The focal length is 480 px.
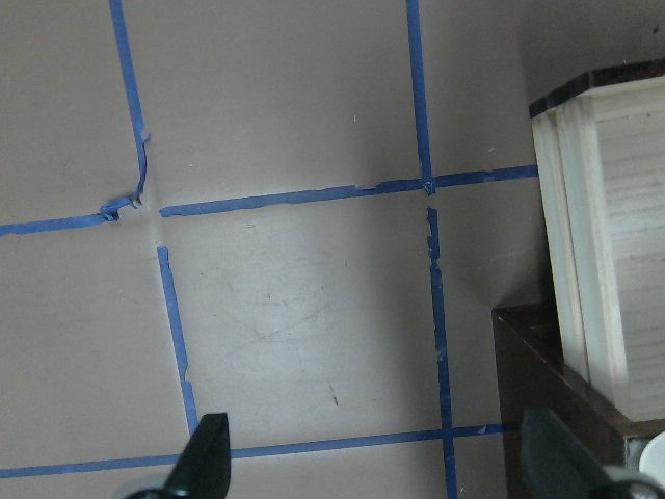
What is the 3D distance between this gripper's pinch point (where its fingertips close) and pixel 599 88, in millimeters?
200

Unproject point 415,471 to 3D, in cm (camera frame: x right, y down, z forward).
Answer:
(7.6, 21.7, 46.8)

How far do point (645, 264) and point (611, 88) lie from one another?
0.414 feet

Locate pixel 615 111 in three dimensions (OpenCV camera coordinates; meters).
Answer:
(0.166, -0.082, 0.286)

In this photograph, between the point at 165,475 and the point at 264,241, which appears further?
the point at 165,475

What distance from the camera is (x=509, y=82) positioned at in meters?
0.40

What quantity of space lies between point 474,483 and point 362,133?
352 millimetres

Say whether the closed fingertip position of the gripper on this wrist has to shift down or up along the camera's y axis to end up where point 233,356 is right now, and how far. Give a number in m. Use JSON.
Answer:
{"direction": "down", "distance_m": 0.042}

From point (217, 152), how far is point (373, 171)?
5.32 inches

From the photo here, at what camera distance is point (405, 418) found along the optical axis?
0.46 meters

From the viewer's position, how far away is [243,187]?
1.375ft

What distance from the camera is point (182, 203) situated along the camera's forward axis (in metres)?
0.42

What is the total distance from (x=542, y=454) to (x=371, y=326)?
1.024ft

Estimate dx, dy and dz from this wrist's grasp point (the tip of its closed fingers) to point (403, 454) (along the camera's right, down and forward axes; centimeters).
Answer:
(5.3, 14.1, 30.4)

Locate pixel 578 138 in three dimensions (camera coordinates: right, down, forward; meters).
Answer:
(0.134, -0.061, 0.266)

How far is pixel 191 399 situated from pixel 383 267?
222 mm

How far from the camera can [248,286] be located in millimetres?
436

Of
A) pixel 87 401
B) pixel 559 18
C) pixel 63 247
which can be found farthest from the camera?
pixel 87 401

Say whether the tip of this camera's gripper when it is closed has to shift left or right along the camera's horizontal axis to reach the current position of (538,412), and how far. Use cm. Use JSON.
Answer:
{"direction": "right", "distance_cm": 4.7}

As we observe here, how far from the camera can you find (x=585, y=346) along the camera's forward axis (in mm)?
296

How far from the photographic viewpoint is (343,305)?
438 mm

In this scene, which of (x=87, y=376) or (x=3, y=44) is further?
(x=87, y=376)

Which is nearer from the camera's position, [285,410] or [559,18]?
[559,18]

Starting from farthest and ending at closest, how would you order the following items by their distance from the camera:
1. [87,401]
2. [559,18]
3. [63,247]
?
[87,401] → [63,247] → [559,18]

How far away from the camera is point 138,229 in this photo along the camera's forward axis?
427 mm

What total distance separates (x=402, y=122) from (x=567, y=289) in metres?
0.19

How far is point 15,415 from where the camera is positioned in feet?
1.52
